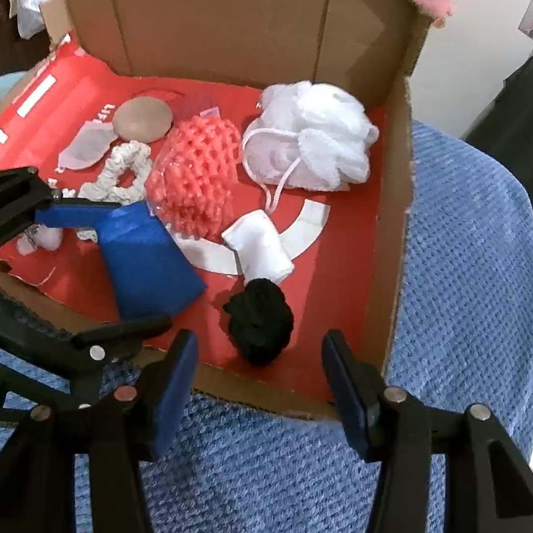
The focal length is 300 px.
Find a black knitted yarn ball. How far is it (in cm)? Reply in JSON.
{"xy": [262, 317], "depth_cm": 15.4}
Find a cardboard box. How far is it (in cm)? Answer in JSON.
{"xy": [259, 24], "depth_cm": 20.3}
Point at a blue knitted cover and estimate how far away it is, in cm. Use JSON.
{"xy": [245, 484], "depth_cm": 14.4}
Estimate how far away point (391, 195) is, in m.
0.163
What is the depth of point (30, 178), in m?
0.138
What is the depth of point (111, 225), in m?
0.174
